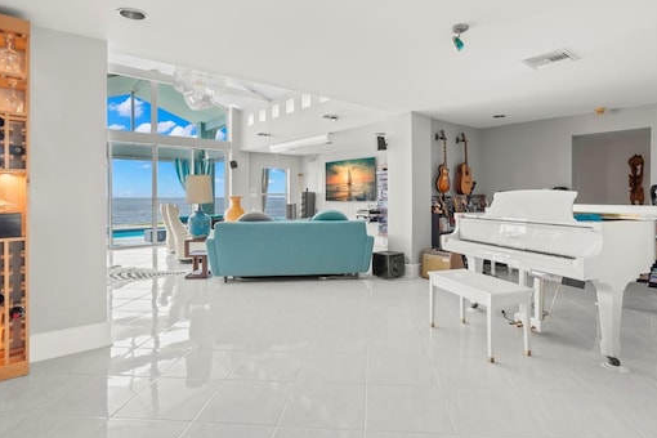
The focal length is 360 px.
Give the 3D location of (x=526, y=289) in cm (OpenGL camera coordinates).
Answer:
(143, -50, -259)

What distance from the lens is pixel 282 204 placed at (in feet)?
36.2

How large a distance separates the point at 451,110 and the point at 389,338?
11.2 ft

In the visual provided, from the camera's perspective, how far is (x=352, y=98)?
4411mm

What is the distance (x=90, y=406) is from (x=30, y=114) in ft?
6.07

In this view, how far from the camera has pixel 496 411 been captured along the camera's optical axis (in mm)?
1884

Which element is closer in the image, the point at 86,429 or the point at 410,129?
the point at 86,429

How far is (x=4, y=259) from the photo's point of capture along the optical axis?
2396mm

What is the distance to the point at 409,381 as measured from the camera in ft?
7.21

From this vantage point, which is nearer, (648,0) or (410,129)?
(648,0)

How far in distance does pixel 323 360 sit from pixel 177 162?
8.08 m

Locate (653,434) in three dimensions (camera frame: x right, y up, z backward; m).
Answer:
(1.52, -1.00, -1.67)

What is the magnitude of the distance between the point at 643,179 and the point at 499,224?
369cm

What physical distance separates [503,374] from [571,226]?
1.13 m

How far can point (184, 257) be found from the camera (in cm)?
622

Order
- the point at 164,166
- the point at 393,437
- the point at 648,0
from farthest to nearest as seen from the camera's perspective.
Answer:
the point at 164,166
the point at 648,0
the point at 393,437

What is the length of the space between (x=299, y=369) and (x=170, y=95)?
26.2 ft

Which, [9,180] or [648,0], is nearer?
[648,0]

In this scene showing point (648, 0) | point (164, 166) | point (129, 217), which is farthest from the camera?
point (129, 217)

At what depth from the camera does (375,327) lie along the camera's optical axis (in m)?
3.13

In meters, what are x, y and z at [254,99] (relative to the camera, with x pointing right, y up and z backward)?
(-1.78, 2.90, -8.76)

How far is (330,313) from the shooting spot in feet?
11.6

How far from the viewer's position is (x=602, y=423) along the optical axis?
177 centimetres
